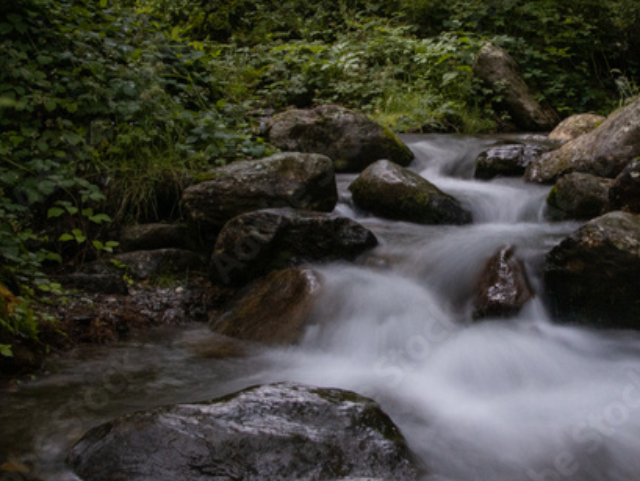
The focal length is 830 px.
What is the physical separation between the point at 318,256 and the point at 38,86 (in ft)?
7.83

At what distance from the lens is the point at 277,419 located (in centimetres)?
412

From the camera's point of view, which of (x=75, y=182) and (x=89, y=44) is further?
(x=89, y=44)

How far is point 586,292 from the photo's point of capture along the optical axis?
562 cm

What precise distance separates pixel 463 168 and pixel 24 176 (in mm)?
4835

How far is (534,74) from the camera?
41.8 ft

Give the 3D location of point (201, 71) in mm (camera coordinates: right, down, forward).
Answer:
(-1154, -1700, 8509)

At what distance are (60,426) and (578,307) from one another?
3355 mm

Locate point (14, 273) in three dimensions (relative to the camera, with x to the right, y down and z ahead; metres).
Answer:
(-1.79, 0.18, 5.37)

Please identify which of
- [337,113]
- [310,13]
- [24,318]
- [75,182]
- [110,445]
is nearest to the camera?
[110,445]

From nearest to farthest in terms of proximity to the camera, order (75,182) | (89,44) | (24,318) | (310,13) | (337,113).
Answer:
(24,318) → (75,182) → (89,44) → (337,113) → (310,13)

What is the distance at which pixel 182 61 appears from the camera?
7.97m

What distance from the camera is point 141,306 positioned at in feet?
19.9

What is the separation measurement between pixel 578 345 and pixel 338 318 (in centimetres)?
164

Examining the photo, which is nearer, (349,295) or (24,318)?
(24,318)

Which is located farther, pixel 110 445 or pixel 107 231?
pixel 107 231

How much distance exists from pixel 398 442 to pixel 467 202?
4128 mm

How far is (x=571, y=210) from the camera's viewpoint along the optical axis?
734 cm

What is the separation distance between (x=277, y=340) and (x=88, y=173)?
2.09 meters

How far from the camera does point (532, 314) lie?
19.1 feet

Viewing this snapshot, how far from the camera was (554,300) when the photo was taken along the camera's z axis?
5.81m

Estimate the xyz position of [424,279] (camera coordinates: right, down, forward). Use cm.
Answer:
(82, 30, 637)

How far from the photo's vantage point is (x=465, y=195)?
8.07 meters
